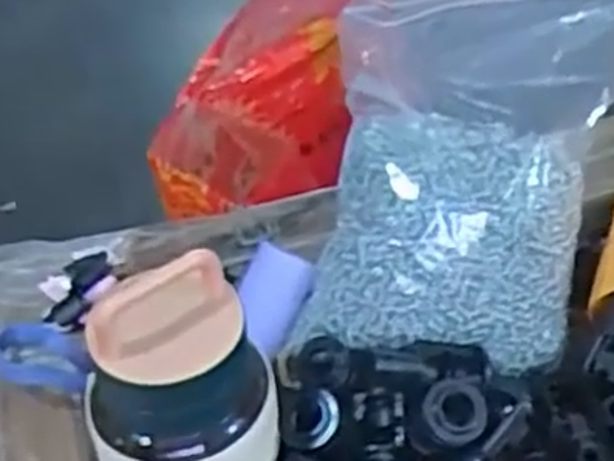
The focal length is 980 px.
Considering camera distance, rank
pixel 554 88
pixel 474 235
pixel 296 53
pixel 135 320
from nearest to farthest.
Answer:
pixel 135 320
pixel 474 235
pixel 554 88
pixel 296 53

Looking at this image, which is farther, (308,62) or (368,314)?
(308,62)

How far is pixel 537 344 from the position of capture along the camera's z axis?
461 millimetres

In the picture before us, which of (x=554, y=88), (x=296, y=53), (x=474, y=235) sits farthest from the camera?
(x=296, y=53)

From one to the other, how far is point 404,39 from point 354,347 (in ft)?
0.476

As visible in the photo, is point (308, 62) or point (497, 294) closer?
point (497, 294)

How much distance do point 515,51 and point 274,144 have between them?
13.09 inches

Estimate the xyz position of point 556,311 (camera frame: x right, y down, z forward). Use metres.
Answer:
(0.120, 0.039, 0.463)

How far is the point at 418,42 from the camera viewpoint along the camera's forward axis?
18.10 inches

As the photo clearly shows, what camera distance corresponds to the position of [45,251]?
1.800 feet

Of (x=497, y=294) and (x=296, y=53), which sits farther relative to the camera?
(x=296, y=53)

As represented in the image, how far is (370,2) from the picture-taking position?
1.398ft

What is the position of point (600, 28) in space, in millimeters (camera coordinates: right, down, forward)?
(147, -101, 484)

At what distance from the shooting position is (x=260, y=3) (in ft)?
2.877

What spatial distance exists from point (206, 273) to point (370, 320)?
97 millimetres

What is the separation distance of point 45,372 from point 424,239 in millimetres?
187

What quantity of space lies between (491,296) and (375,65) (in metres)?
0.120

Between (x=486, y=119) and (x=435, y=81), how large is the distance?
3.5 cm

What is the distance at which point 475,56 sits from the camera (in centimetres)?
48.0

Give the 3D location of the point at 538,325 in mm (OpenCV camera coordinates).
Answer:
(111, 45, 460)

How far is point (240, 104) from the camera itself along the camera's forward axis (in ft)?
2.723

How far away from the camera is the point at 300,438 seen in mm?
414

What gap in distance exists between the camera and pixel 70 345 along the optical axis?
47.9 centimetres
